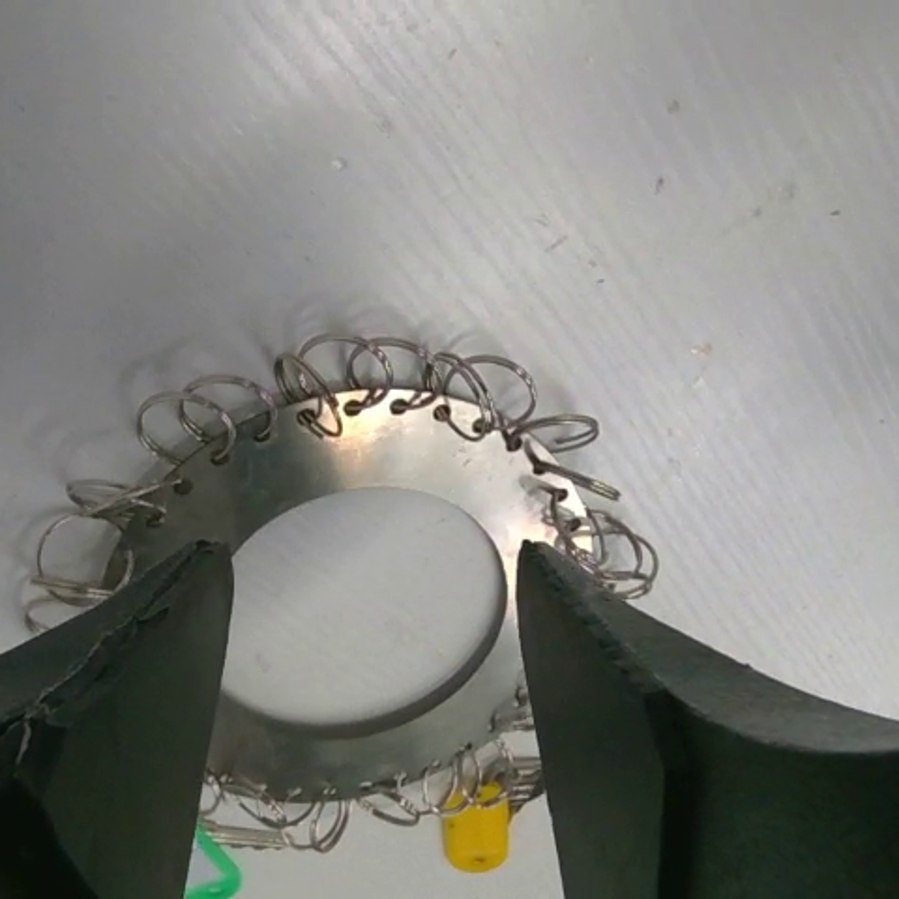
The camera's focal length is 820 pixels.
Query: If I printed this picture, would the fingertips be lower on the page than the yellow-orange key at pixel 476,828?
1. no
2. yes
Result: 1
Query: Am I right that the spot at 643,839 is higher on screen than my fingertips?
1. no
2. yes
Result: 1
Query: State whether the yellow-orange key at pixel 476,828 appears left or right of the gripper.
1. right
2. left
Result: 1
